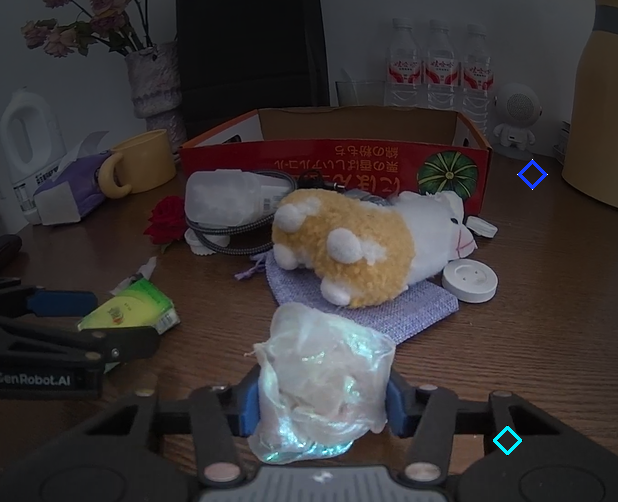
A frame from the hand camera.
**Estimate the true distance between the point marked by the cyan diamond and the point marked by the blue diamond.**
19.8 inches

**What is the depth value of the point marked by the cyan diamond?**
2.3 inches

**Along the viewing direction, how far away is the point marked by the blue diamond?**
17.0 inches

